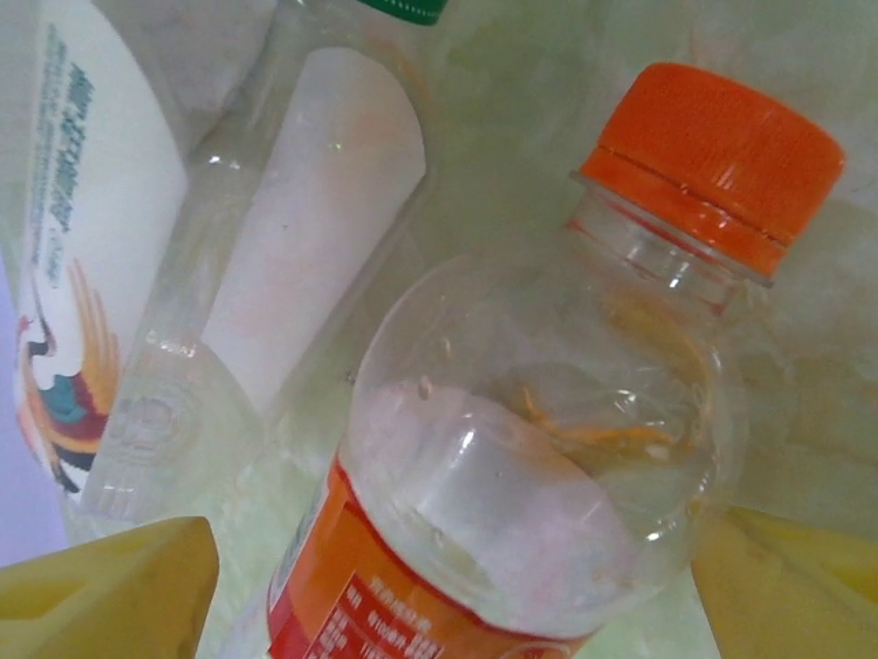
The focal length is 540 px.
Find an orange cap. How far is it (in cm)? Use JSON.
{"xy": [696, 147], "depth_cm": 6.5}
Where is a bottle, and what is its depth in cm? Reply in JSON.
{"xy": [535, 493], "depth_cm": 7.1}
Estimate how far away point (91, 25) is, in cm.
7.2
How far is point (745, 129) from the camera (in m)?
0.062
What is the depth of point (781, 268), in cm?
8.5
